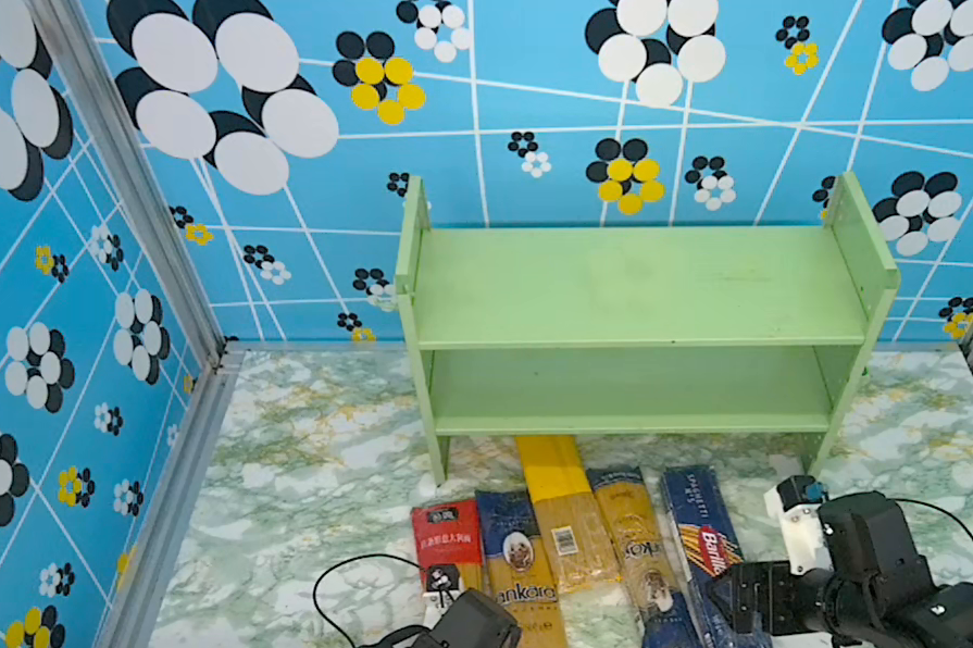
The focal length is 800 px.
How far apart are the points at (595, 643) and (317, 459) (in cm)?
45.4
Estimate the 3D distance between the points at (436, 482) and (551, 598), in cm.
23.2
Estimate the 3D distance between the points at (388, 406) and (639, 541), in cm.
42.3
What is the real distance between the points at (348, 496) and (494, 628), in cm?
42.2
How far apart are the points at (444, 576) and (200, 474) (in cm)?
48.2
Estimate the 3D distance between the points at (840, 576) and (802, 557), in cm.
7.6
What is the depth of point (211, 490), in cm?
106.7
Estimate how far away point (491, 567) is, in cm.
96.4
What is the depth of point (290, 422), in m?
1.137
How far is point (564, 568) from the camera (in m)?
0.954
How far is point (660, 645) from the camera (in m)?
0.890
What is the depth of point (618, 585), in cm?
96.6
